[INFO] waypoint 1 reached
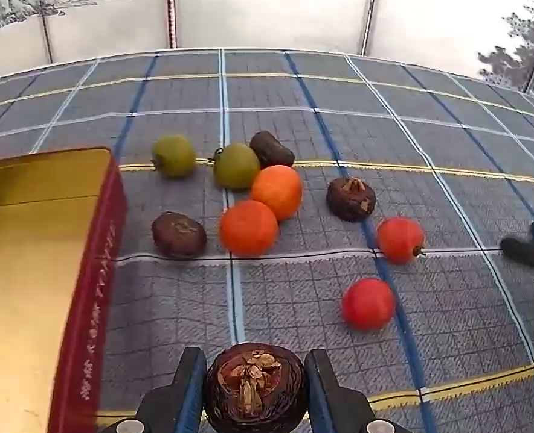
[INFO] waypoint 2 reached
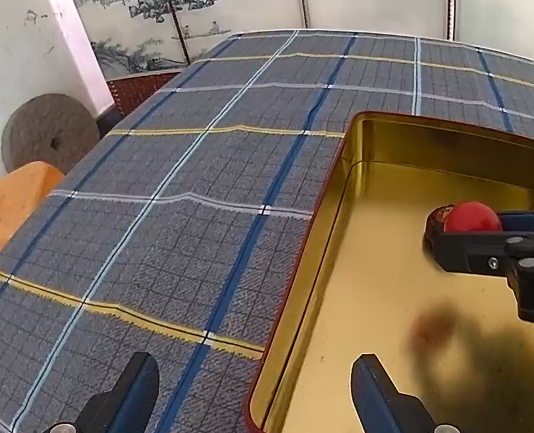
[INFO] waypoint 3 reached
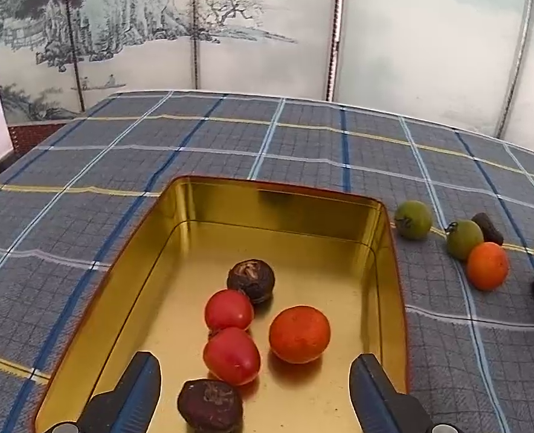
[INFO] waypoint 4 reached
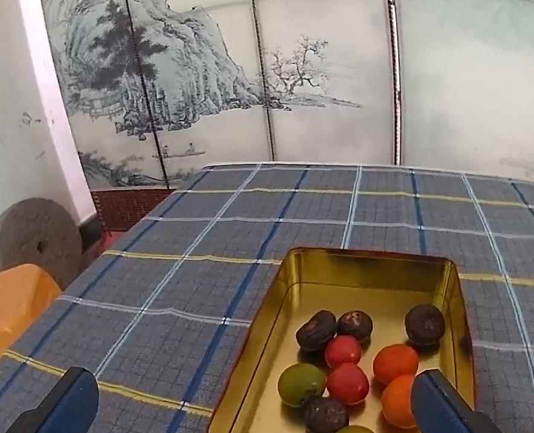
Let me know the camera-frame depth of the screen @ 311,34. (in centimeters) 103.2 cm
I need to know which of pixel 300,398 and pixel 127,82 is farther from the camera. Pixel 127,82
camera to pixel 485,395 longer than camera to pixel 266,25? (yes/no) No
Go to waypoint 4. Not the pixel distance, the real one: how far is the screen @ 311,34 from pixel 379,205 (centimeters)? 71.4 cm
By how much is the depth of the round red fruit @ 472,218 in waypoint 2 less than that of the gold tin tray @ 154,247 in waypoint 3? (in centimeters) 12.3 cm
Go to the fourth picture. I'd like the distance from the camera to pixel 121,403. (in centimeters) 27.9 cm
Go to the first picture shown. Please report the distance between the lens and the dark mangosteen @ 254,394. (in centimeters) 9.3 cm
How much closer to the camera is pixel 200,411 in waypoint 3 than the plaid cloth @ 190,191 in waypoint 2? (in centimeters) 13.6 cm
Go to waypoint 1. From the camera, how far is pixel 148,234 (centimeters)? 25.9 cm
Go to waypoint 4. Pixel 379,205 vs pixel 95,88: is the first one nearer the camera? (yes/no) Yes
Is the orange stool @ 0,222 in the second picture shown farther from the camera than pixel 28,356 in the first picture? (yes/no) Yes
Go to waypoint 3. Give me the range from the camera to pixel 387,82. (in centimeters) 89.2 cm
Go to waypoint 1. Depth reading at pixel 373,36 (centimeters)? 87.3 cm
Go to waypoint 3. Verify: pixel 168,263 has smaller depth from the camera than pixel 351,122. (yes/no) Yes
